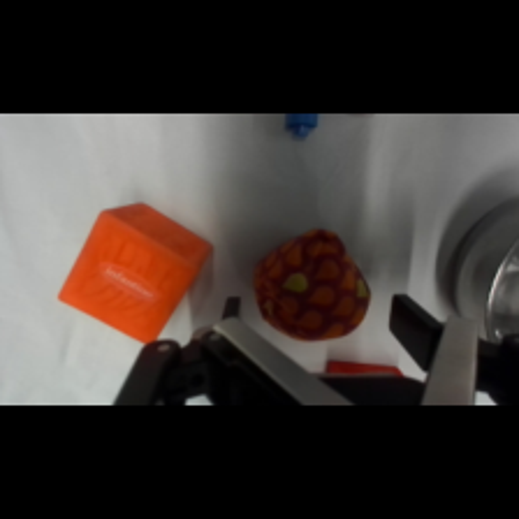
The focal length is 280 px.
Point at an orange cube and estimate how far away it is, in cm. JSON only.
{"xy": [133, 269], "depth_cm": 14.3}
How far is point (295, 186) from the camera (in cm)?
18.4
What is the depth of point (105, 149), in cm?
17.6
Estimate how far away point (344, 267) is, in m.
0.15
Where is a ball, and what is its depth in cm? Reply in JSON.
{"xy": [311, 286], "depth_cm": 15.1}
